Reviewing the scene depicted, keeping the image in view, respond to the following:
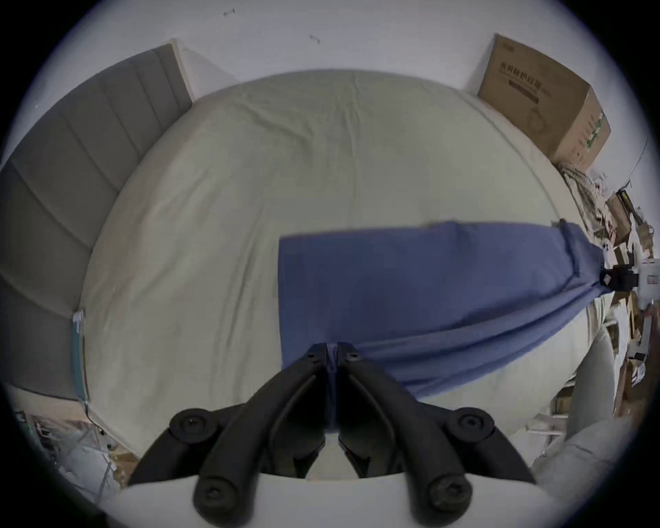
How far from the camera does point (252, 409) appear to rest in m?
0.05

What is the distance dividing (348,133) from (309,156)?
3.61 inches

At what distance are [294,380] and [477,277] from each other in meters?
0.19

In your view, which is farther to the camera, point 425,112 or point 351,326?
point 425,112

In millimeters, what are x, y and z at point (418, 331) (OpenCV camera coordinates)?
(74, 56, 148)

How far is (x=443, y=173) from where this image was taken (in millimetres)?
236

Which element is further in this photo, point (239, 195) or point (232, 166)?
point (232, 166)

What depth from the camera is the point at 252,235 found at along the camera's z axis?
0.19 meters

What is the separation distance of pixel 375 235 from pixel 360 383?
0.470ft

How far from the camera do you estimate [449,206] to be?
0.683ft

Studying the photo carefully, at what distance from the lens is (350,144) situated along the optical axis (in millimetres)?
259

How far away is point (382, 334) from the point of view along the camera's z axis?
0.487 ft

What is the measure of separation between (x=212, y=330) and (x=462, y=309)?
0.755ft

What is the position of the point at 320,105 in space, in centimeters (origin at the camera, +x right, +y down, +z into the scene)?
(-2.3, -35.6, 34.0)

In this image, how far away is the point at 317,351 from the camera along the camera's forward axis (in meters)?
0.10

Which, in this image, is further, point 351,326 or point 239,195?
point 239,195

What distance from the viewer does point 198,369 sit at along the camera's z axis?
0.13m

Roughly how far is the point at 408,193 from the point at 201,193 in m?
0.28

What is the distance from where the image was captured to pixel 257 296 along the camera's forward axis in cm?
16.3

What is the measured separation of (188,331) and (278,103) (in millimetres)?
503

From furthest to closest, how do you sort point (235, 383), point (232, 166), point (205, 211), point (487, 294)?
point (232, 166)
point (205, 211)
point (487, 294)
point (235, 383)

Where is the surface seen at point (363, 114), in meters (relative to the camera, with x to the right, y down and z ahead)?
(0.066, -0.304, 0.315)

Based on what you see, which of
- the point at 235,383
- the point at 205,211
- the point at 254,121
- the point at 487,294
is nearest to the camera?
the point at 235,383
